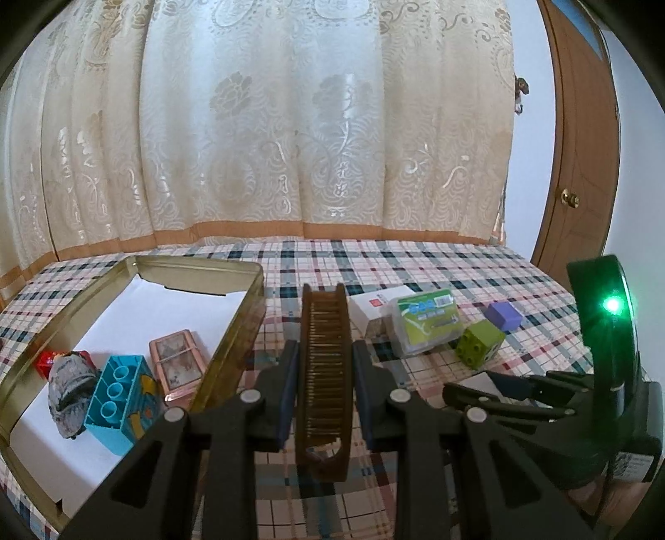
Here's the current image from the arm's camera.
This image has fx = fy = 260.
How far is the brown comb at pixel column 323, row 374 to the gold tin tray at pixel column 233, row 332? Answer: The real-world distance between the brown comb at pixel column 323, row 374 and the gold tin tray at pixel column 233, row 332 is approximately 93 mm.
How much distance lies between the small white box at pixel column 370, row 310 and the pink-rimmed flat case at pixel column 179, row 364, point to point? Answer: The vector from the small white box at pixel column 370, row 310 to the pink-rimmed flat case at pixel column 179, row 364 has a length of 178 mm.
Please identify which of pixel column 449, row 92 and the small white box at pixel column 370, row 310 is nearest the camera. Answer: Of pixel column 449, row 92 and the small white box at pixel column 370, row 310, the shallower in depth is the small white box at pixel column 370, row 310.
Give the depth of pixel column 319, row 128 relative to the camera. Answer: The distance between the lens and pixel column 319, row 128 is 357 mm.
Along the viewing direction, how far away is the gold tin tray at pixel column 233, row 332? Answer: From the lens, the gold tin tray at pixel column 233, row 332 is about 172 mm away.
